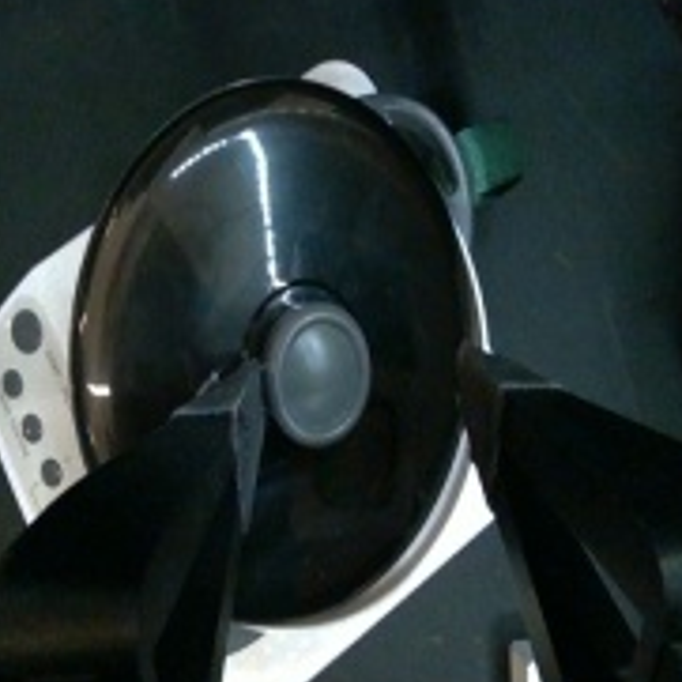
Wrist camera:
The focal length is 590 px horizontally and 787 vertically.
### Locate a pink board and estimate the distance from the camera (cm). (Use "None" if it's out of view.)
None

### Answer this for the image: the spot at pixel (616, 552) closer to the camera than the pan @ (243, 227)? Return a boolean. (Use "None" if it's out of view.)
True

